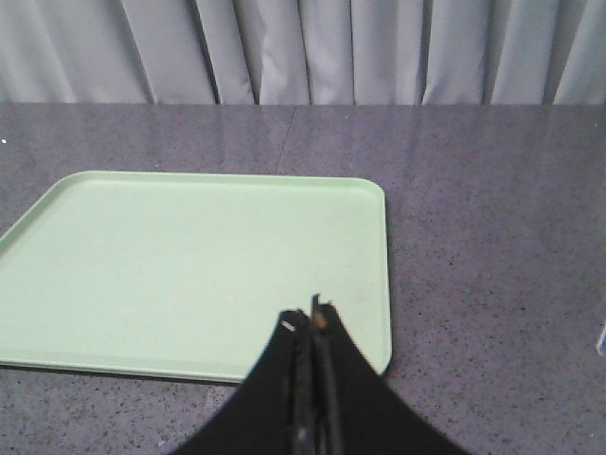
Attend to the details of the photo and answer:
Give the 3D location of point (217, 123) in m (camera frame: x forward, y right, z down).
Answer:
(0.682, -0.121, -0.135)

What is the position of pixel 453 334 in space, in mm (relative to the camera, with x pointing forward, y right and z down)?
(361, 118, 90)

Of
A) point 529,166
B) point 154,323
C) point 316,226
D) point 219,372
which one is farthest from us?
point 529,166

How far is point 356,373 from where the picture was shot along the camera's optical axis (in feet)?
0.270

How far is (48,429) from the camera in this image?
1.023 feet

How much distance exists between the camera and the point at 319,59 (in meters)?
0.705

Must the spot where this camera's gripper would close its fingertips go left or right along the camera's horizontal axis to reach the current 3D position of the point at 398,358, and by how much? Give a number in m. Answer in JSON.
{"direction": "right", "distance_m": 0.069}

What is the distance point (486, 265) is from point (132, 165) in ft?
1.405

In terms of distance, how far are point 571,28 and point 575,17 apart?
15 mm

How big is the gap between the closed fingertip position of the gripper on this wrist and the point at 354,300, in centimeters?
27.8

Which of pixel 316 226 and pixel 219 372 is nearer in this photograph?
pixel 219 372

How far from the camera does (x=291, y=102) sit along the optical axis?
2.432 ft

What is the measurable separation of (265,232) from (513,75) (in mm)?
449

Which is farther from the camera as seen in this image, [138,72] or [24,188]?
[138,72]

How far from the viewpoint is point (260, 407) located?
0.239 feet

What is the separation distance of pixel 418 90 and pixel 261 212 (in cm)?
35.8

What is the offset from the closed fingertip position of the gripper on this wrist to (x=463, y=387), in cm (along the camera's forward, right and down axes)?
(20.8, 11.0, 8.6)

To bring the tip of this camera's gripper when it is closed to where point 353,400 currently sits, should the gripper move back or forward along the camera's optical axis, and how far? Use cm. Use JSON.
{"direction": "back", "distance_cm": 4.2}

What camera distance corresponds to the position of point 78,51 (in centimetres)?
74.0

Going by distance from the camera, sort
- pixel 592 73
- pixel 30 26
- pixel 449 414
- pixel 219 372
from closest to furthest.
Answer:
pixel 449 414, pixel 219 372, pixel 592 73, pixel 30 26

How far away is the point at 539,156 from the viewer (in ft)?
1.867

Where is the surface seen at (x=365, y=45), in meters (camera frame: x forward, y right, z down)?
(0.680, 0.094, -0.247)

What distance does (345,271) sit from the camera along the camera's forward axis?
41.7 cm

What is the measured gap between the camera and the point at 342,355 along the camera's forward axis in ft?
0.289

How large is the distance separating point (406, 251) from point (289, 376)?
37.2 centimetres

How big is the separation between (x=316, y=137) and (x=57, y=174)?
1.086ft

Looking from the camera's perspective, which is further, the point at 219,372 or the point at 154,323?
the point at 154,323
